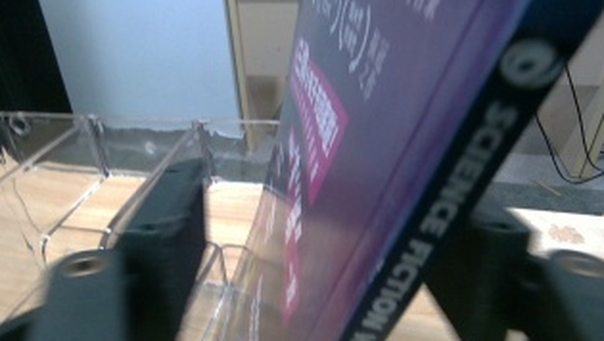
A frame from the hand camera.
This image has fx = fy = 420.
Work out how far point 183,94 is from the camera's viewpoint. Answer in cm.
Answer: 159
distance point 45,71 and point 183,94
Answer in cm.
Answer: 50
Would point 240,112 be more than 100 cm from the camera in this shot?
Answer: yes
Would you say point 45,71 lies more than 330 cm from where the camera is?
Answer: no
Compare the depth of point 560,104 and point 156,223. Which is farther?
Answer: point 560,104
